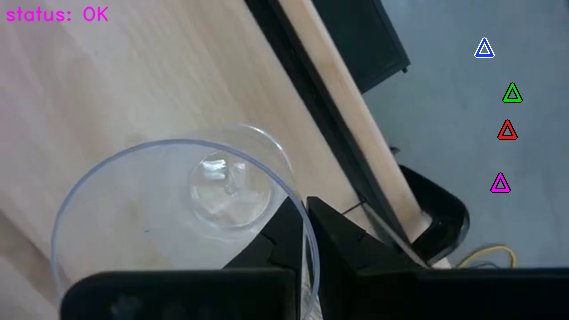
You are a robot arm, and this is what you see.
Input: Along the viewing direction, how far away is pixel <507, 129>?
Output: That's 46.1 inches.
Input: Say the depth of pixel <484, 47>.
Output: I'd estimate 42.6 inches.
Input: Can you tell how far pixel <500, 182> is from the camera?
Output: Approximately 48.3 inches.
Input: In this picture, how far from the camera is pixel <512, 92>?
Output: 44.7 inches.
